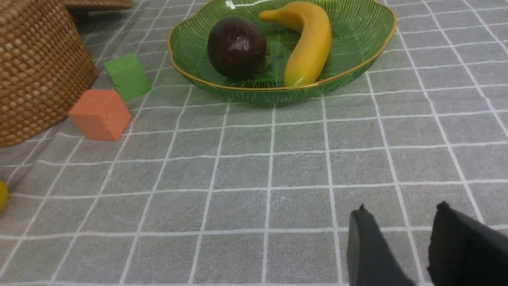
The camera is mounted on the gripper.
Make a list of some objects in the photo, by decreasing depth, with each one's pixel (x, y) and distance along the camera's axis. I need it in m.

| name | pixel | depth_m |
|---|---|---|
| green plate | [362, 29] | 0.431 |
| green cube | [128, 77] | 0.397 |
| brown wicker basket | [46, 66] | 0.371 |
| dark purple fruit | [237, 47] | 0.371 |
| yellow object | [307, 60] | 0.362 |
| orange cube | [99, 114] | 0.334 |
| yellow object | [4, 191] | 0.304 |

